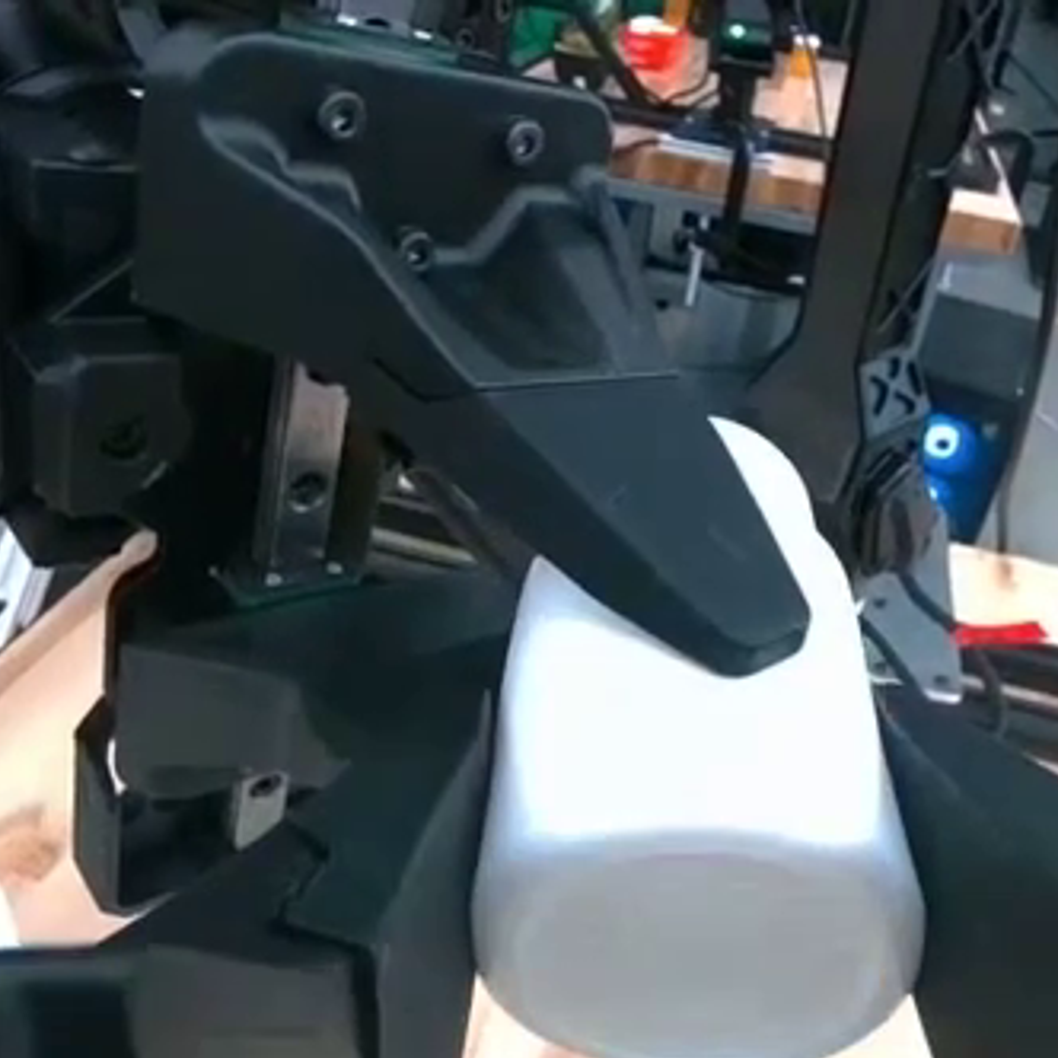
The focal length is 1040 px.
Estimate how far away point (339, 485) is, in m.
0.15
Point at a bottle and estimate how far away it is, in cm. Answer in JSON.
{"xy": [693, 897], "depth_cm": 8.0}
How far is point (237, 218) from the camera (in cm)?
10.1
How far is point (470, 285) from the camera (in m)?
0.11
